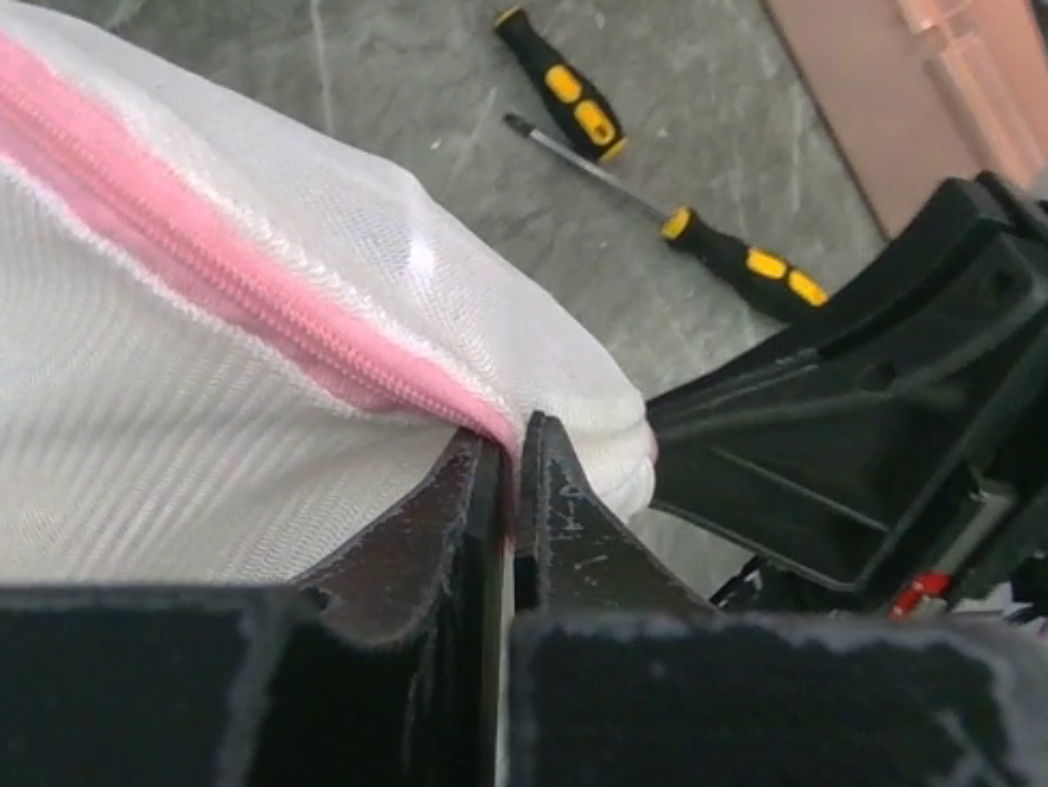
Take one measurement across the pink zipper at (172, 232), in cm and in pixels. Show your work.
True size ≈ 1.3 cm
Edges: (145, 268), (201, 195)
Size in the image = √((201 - 145)² + (268 - 195)²) = 92 px
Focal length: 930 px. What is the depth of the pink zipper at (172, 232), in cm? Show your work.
Depth = focal length × true size / size in the image = 930 × 1.3 / 92 = 13.1 cm
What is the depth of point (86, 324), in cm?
13.3
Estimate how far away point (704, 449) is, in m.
0.23
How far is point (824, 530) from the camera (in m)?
0.24
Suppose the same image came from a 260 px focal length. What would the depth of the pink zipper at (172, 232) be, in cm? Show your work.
Depth = focal length × true size / size in the image = 260 × 1.3 / 92 = 3.7 cm
